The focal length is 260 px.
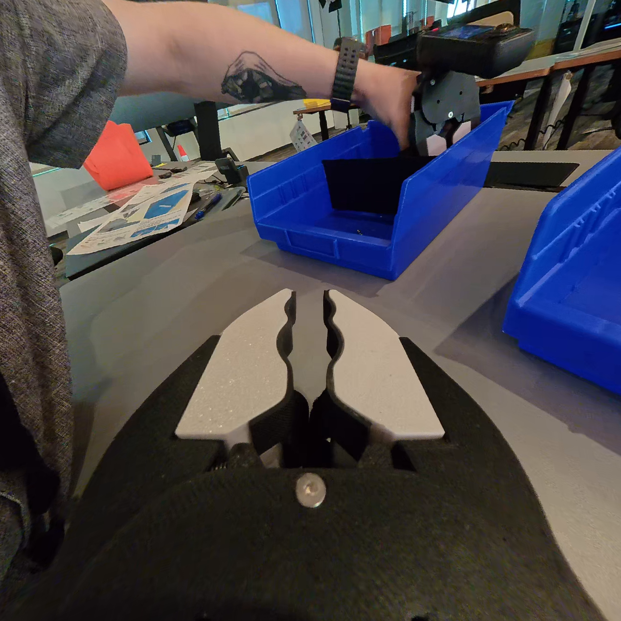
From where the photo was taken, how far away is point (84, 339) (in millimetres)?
317

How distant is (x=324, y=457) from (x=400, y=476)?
0.121 m

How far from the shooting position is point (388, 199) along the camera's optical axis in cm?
36.4

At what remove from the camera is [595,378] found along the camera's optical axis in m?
0.150

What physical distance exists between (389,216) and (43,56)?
15.13 inches

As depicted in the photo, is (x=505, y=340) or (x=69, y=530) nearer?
(x=69, y=530)

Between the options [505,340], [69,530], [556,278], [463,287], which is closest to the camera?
[69,530]

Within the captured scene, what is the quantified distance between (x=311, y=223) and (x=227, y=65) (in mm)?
210

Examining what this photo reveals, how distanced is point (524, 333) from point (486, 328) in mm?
49

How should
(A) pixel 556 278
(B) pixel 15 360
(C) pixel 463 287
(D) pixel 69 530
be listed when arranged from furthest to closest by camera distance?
(C) pixel 463 287
(A) pixel 556 278
(B) pixel 15 360
(D) pixel 69 530

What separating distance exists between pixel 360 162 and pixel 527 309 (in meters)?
0.294

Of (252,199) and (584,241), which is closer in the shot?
(584,241)

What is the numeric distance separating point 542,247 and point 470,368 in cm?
8.7

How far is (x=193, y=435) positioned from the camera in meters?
0.063

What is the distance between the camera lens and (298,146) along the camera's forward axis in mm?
3410

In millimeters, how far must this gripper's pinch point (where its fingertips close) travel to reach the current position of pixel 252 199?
243

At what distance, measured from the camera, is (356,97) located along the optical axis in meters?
0.340

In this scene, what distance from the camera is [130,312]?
34.1 cm

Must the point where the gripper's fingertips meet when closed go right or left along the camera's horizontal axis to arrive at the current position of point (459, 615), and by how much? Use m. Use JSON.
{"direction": "right", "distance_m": 0.021}

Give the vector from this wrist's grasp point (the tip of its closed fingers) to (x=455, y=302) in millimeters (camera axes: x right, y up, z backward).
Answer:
(130, -1, -88)

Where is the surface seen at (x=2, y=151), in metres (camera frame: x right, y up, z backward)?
(-0.189, 0.098, -0.160)

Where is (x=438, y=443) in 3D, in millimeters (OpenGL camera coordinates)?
(31, -32, -62)

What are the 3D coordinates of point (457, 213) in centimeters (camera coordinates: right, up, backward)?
(19.6, 12.9, -34.6)

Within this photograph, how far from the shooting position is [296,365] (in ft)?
0.717

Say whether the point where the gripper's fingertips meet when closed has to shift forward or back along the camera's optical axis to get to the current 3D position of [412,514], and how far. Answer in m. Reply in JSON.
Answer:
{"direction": "back", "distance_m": 0.098}

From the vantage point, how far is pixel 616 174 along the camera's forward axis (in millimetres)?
166
